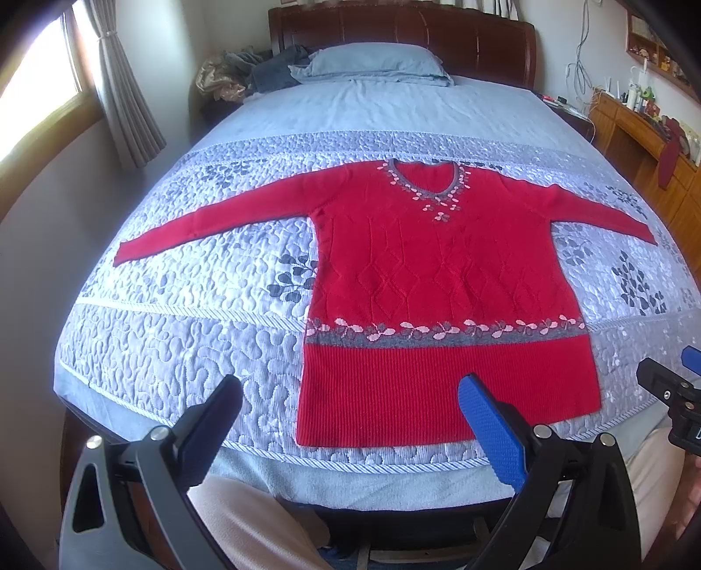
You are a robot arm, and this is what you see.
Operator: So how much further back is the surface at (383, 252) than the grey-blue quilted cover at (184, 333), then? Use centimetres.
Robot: Approximately 8cm.
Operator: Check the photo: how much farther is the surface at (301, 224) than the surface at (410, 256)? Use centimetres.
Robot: 7cm.
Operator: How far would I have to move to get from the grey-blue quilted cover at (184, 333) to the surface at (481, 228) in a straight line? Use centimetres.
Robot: They're about 50cm apart.
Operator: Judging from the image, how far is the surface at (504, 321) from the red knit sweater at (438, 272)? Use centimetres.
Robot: It comes to 12cm.
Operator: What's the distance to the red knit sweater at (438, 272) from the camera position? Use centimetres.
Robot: I'd say 36cm.
